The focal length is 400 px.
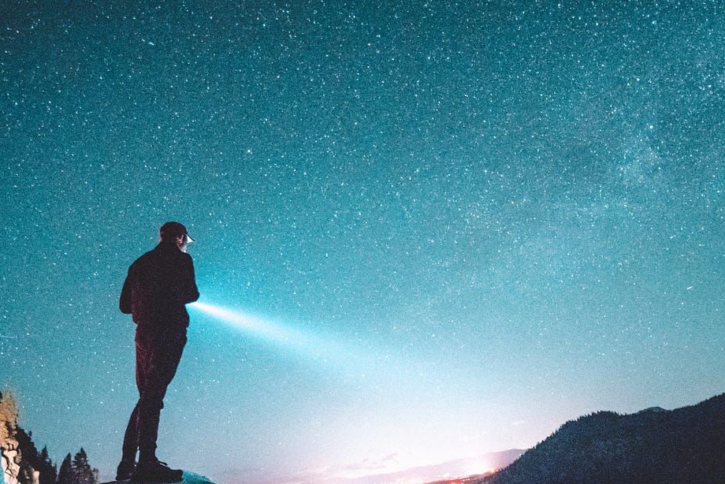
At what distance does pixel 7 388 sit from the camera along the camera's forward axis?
166ft

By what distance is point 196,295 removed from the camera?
6.66 meters

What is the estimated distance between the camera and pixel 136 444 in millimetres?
6687

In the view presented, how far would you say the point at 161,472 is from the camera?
5.95m

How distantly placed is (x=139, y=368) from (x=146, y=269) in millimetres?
1446

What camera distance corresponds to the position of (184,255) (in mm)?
6693

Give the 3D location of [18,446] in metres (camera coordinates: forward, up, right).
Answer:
(44.49, -21.92, -34.56)

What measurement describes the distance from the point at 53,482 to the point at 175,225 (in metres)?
82.2

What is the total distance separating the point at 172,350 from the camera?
6.16 metres

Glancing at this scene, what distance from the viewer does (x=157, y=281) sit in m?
6.29

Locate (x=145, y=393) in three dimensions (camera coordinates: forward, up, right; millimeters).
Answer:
(6015, -2286, -3009)

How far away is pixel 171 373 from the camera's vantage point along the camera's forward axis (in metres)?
6.12

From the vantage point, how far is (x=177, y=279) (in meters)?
6.37

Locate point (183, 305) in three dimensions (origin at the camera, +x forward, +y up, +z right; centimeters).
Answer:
(644, -108, -260)
